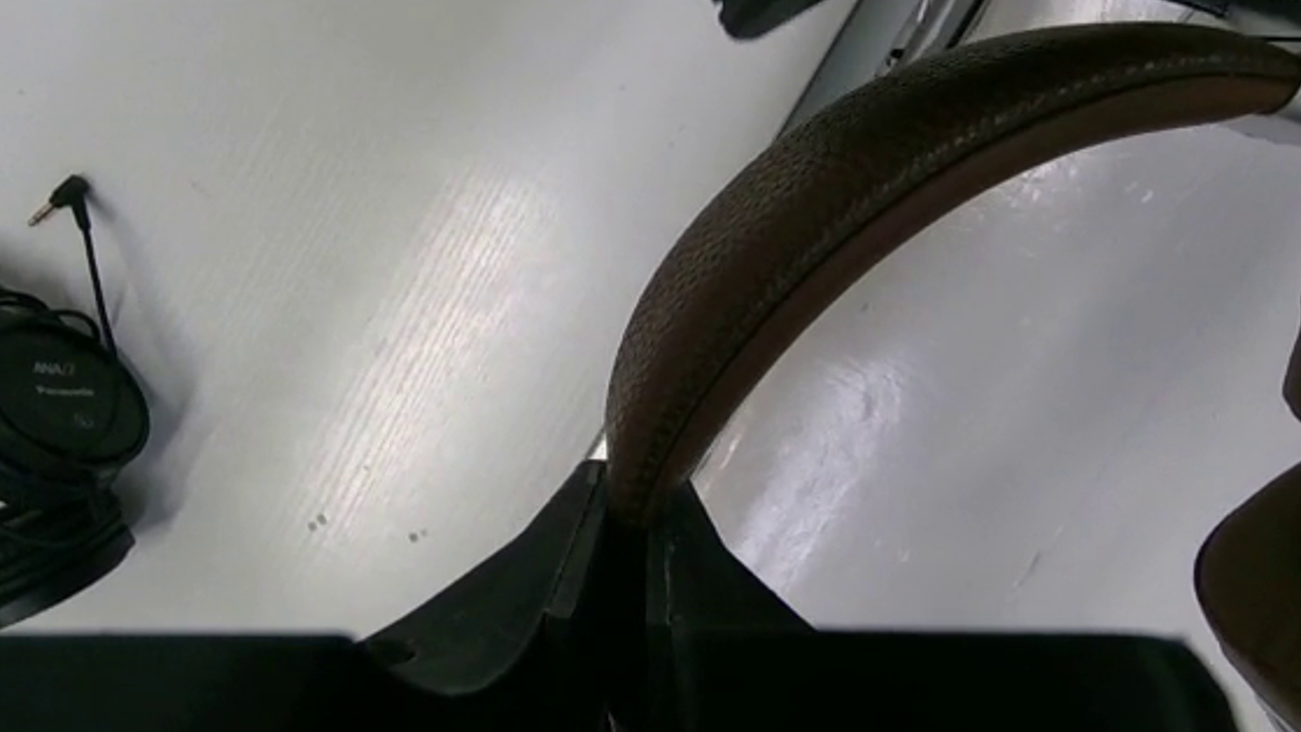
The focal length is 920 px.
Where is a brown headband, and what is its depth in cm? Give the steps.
Location: (931, 136)
Opposite edges: (610, 398), (1178, 26)
Span in the image = √((1178 − 610)² + (398 − 26)²) = 679 px
True span ≈ 8.6 cm
Distance = focal length × true span / span in the image = 920 × 8.6 / 679 = 11.7 cm
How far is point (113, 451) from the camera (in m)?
0.331
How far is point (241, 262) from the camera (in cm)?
36.1
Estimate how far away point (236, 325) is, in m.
0.366
